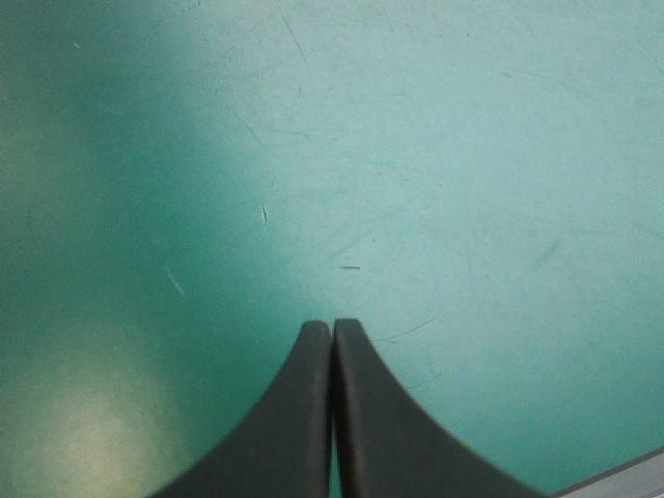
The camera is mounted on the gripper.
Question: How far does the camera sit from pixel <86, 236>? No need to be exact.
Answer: 25 cm

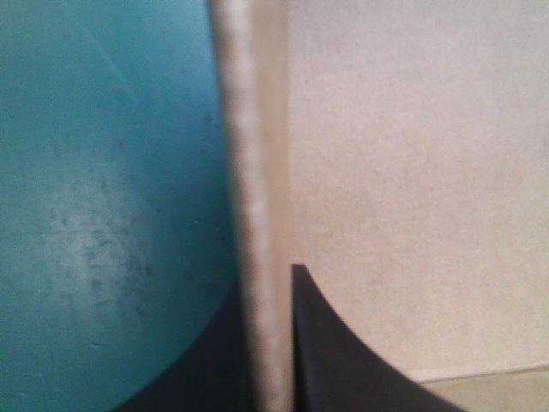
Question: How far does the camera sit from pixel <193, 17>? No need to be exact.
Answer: 17 cm

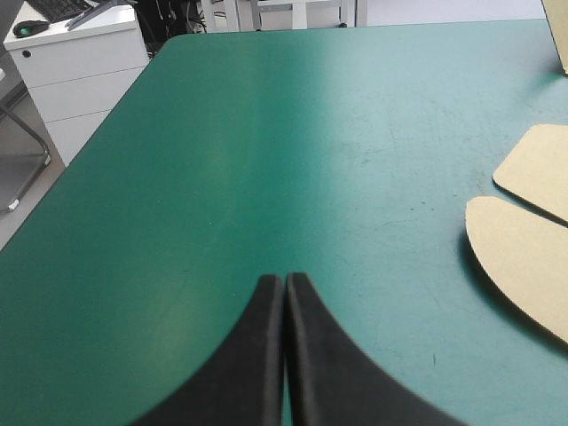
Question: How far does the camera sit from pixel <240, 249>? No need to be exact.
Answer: 36 cm

